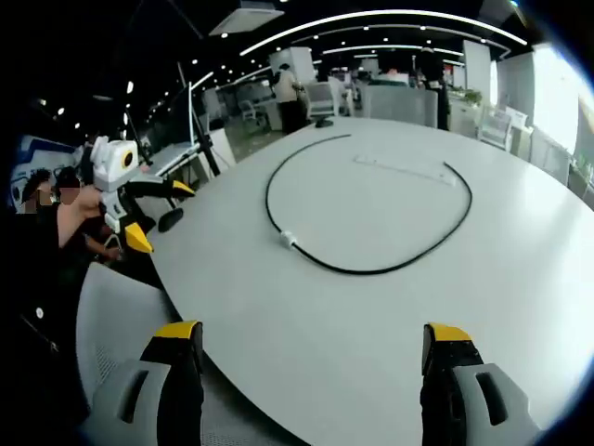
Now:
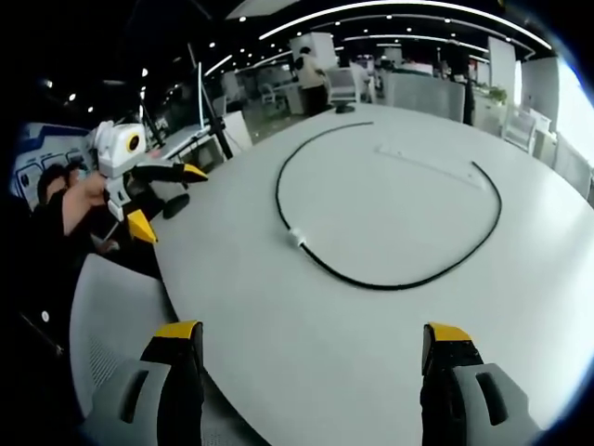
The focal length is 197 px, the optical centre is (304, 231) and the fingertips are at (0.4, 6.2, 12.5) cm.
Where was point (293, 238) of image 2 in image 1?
[285, 239]
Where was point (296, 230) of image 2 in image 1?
[287, 232]
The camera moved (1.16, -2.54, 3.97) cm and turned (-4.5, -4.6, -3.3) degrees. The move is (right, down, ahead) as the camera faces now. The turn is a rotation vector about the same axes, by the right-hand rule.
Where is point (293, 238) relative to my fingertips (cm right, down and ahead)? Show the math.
Match in image 1: (285, 239)
Lens distortion: small
With the camera's turn undone = (285, 239) rotated by (4.5, 4.6, 3.3) degrees = (301, 223)
Shift in y = 223 - 238 = -15 px
Pixels from centre = 223 - 231 = -8 px
Depth = (focal length * move down - pixels from centre * move ahead) / shift = (197 * (-2.54) - (-8) * 3.97) / (-15) = (-500.38 - (-31.76)) / (-15) = -468.62 / (-15) = 31.2 cm
Right of the camera = (x - centre x) * depth / focal length = (293 - 304) * 31.2 / 197 = -1.7 cm
Down from the camera = (y - centre y) * depth / focal length = (238 - 231) * 31.2 / 197 = 1.1 cm
From the fingertips = (right, down, depth) - fingertips = (-1.7, 1.1, 31.2) - (0.4, 6.2, 12.5) = (-2.1, -5.1, 18.7) cm
Between the fingers? no
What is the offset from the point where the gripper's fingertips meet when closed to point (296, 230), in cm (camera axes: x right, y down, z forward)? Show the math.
Match in image 1: (287, 232)
Lens distortion: small
With the camera's turn undone = (287, 232) rotated by (4.5, 4.6, 3.3) degrees = (303, 216)
Shift in y = 216 - 230 = -14 px
Pixels from centre = 216 - 231 = -15 px
Depth = (focal length * move down - pixels from centre * move ahead) / shift = (197 * (-2.54) - (-15) * 3.97) / (-14) = (-500.38 - (-59.55)) / (-14) = -440.83 / (-14) = 31.5 cm
Right of the camera = (x - centre x) * depth / focal length = (296 - 304) * 31.5 / 197 = -1.3 cm
Down from the camera = (y - centre y) * depth / focal length = (230 - 231) * 31.5 / 197 = -0.2 cm
From the fingertips = (right, down, depth) - fingertips = (-1.3, -0.2, 31.5) - (0.4, 6.2, 12.5) = (-1.7, -6.4, 19.0) cm
Between the fingers? no
